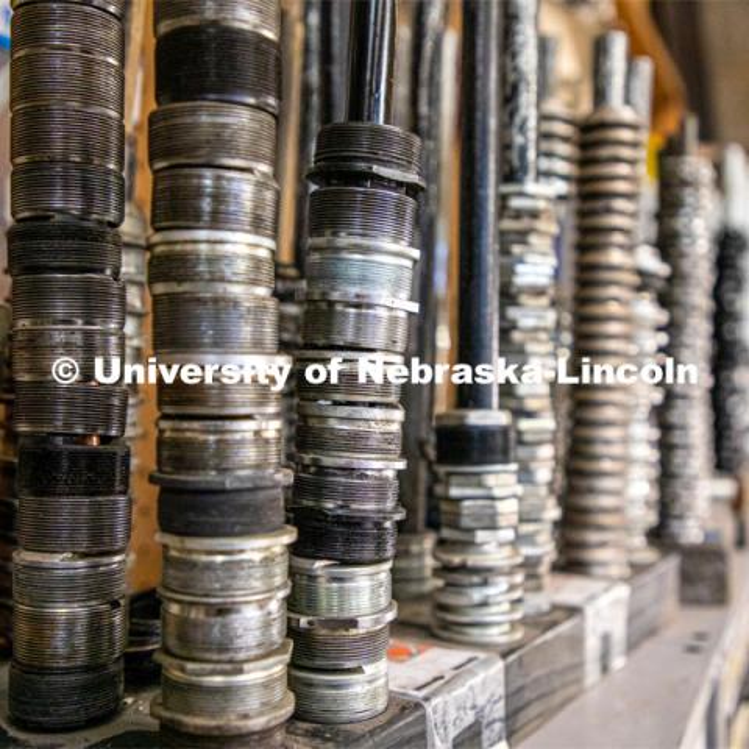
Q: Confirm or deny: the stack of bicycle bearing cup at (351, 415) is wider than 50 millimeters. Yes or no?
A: no
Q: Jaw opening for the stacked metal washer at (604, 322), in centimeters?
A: It's about 2.7 centimeters across.
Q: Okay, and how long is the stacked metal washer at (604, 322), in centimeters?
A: Around 26.1 centimeters long.
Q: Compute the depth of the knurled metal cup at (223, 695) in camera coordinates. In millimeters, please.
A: 472 millimeters.
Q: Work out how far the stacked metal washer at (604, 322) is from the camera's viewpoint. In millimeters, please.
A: Close to 796 millimeters.
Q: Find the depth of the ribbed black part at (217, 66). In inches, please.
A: Estimated at 18.8 inches.
